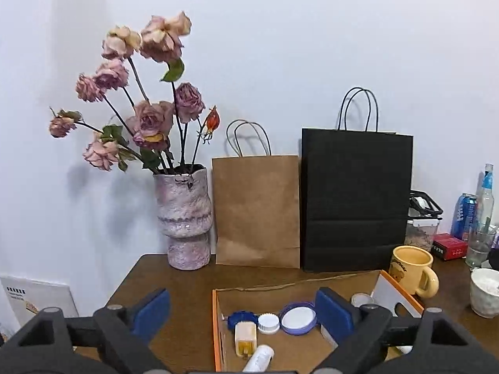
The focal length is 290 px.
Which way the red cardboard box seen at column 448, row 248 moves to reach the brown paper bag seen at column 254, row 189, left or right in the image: left.
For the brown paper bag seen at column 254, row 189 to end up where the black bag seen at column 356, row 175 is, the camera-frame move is 221 millimeters to the right, 27 millimeters up and 76 millimeters back.
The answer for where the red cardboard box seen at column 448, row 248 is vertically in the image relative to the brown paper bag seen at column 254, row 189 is down.
